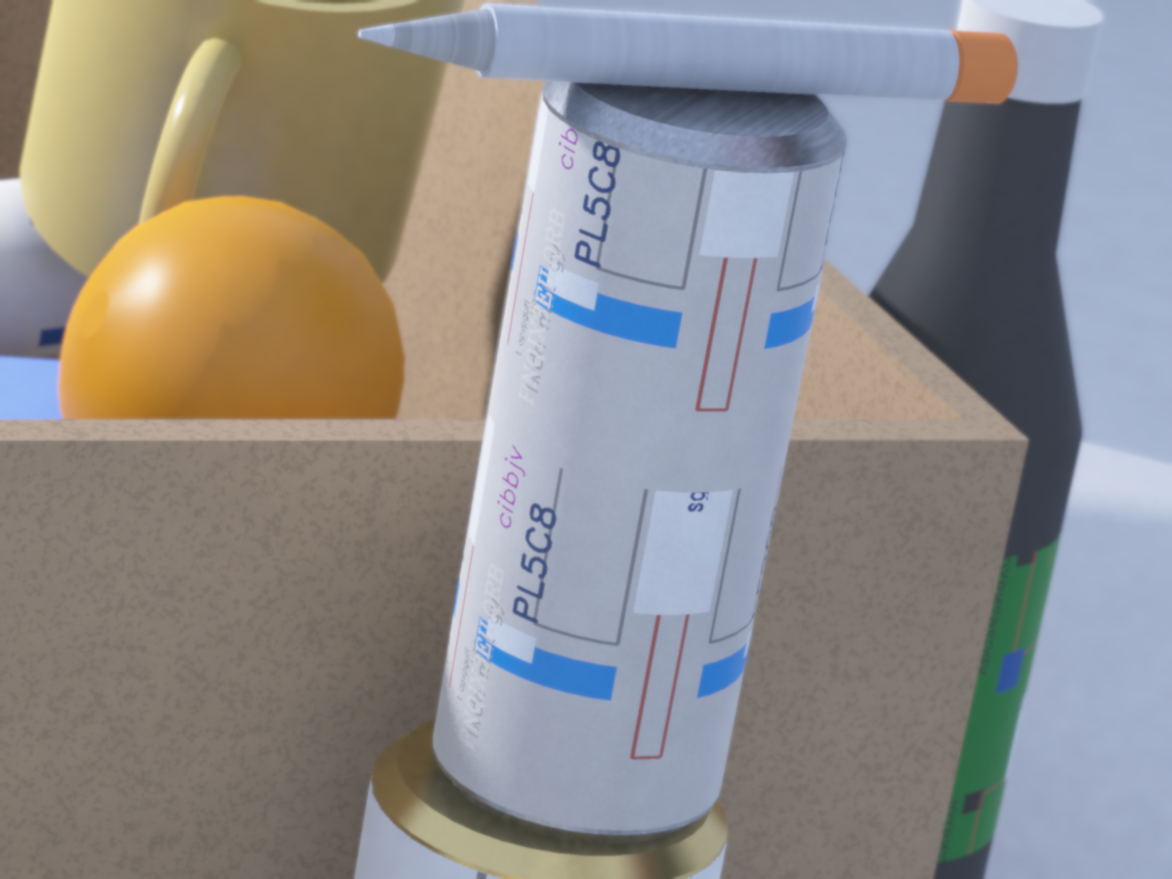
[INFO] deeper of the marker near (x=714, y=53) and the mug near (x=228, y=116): The mug
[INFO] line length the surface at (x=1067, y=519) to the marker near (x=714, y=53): 22.4 in
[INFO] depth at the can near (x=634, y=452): 30.0 in
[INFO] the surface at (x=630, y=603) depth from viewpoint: 30.4 in
